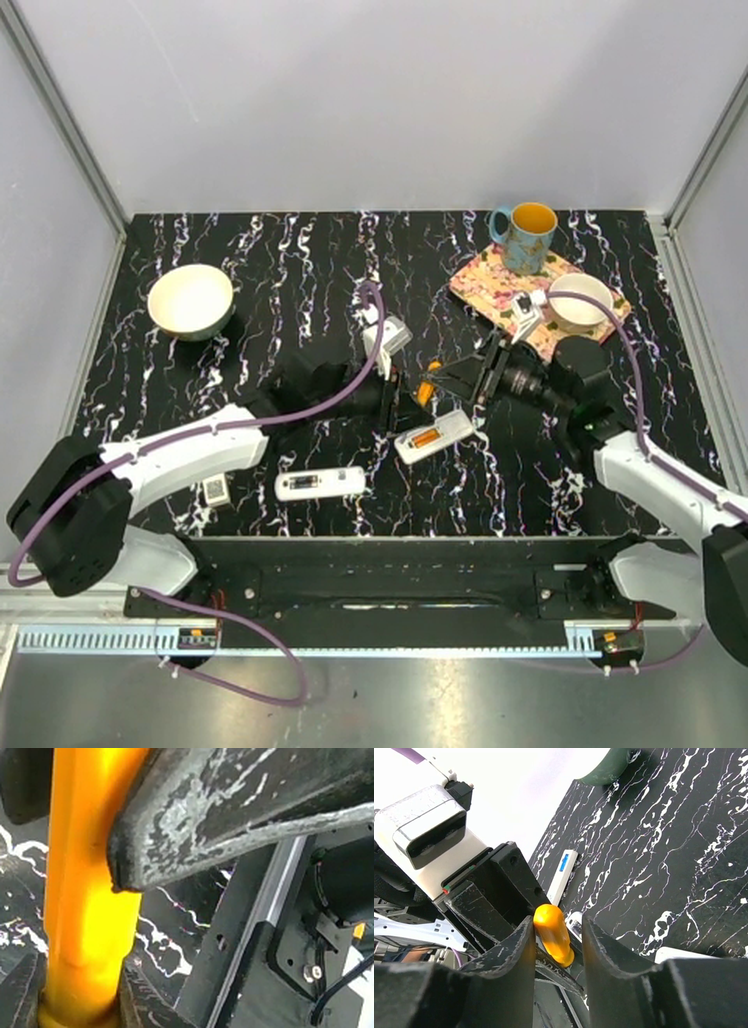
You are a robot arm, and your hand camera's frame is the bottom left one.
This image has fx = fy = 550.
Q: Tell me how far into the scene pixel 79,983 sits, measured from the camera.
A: 10.4 centimetres from the camera.
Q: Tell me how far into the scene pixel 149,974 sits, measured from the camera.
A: 35.1 centimetres from the camera.
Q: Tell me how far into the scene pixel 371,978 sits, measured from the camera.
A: 49.9 centimetres from the camera.
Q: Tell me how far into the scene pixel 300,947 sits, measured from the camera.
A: 43.5 centimetres from the camera.
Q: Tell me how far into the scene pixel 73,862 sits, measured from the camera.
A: 8.7 centimetres from the camera.
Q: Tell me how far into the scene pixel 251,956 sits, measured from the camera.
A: 41.6 centimetres from the camera.
